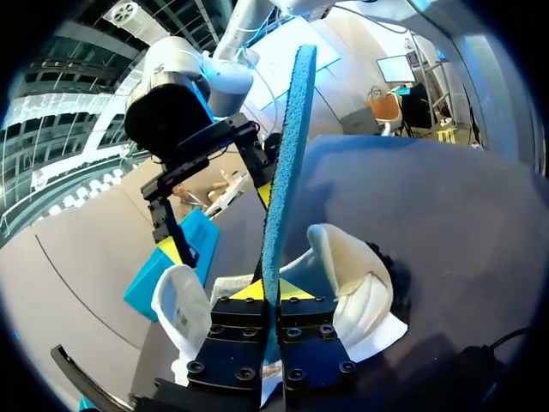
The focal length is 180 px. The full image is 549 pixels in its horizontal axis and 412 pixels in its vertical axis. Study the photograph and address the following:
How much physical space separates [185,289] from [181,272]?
0.014m

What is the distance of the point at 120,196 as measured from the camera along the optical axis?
5.567 feet

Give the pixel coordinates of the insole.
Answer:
[288, 154]

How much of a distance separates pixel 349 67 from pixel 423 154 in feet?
7.250

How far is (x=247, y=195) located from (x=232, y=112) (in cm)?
59.3

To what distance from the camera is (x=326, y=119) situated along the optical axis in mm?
1876

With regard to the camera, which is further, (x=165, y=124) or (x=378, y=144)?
(x=378, y=144)

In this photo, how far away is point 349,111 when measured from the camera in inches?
71.30

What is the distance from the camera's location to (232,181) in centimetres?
201.9

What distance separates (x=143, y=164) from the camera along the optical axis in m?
2.067

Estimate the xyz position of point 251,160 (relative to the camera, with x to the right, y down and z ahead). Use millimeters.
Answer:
(-18, -42, 151)

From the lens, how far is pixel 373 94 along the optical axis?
4.309ft

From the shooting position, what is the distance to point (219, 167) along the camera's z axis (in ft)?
7.342

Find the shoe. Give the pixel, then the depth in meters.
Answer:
[352,283], 0.095 meters

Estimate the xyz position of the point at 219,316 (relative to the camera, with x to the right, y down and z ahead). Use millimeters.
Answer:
(-24, 47, 68)

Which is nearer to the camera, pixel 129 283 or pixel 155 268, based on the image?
pixel 155 268

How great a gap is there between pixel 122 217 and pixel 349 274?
2.391 meters

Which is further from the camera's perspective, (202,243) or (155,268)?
(202,243)

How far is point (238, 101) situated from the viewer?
296mm
